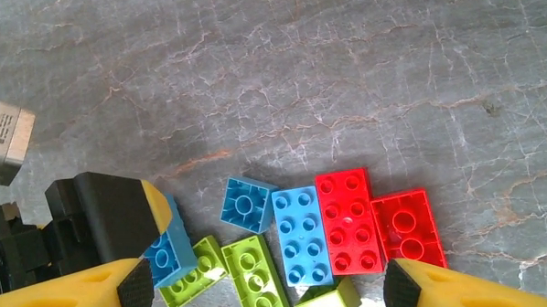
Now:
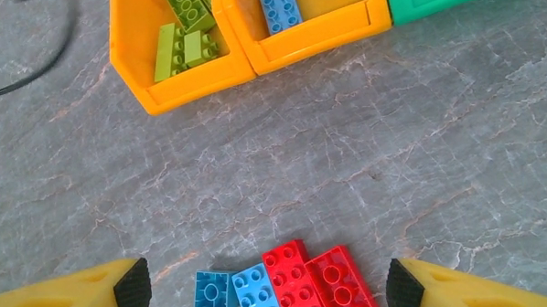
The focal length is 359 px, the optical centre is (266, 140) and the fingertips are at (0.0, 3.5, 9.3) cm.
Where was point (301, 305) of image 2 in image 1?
[354, 246]
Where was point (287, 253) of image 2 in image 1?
[351, 183]
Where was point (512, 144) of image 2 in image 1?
out of view
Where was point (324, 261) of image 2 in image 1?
[396, 204]
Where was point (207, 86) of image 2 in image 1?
out of view
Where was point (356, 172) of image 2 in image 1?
[465, 98]
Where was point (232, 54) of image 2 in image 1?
out of view
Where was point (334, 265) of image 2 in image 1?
[409, 211]
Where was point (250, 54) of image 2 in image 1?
out of view
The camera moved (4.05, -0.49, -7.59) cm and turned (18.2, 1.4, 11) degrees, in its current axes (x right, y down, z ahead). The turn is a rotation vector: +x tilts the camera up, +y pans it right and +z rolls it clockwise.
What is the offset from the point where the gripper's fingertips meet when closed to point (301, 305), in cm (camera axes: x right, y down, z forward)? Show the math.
Match in image 1: (354, 246)
Lens distortion: small
Without the rotation = (354, 246) rotated by (-18.2, -1.4, -11) degrees = (391, 363)
Shift in x = 391 - 301 = 90 px
Pixels from centre = 391 - 266 = 125 px
Depth = (focal length · move right - pixels from centre · move ahead) / shift = (359 · 4.05 - 125 · (-7.59)) / 90 = (1453.95 - (-948.75)) / 90 = 2402.7 / 90 = 26.7 cm
Right of the camera = (x - centre x) · depth / focal length = (301 - 266) · 26.7 / 359 = 2.6 cm
Down from the camera = (y - centre y) · depth / focal length = (305 - 140) · 26.7 / 359 = 12.3 cm
Offset = (right, down, depth) - fingertips = (2.6, 12.3, 26.7) - (0.0, 3.5, 9.3) = (2.6, 8.8, 17.4) cm
Between the fingers? no
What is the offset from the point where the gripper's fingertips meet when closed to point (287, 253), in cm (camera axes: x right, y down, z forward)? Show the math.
Match in image 1: (351, 183)
Lens distortion: small
Without the rotation = (351, 183) rotated by (-18.2, -1.4, -11) degrees = (367, 288)
Shift in x = 367 - 287 = 80 px
Pixels from centre = 367 - 266 = 101 px
Depth = (focal length · move right - pixels from centre · move ahead) / shift = (359 · 4.05 - 101 · (-7.59)) / 80 = (1453.95 - (-766.59)) / 80 = 2220.54 / 80 = 27.8 cm
Right of the camera = (x - centre x) · depth / focal length = (287 - 266) · 27.8 / 359 = 1.6 cm
Down from the camera = (y - centre y) · depth / focal length = (253 - 140) · 27.8 / 359 = 8.8 cm
Offset = (right, down, depth) - fingertips = (1.6, 8.8, 27.8) - (0.0, 3.5, 9.3) = (1.6, 5.3, 18.5) cm
Between the fingers? no
